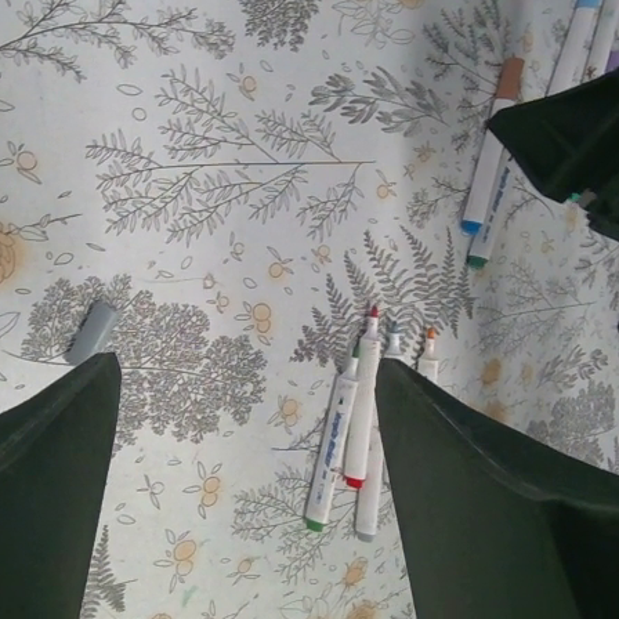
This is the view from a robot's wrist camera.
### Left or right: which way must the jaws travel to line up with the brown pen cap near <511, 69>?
right

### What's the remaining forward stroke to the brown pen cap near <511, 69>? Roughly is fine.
~29 centimeters

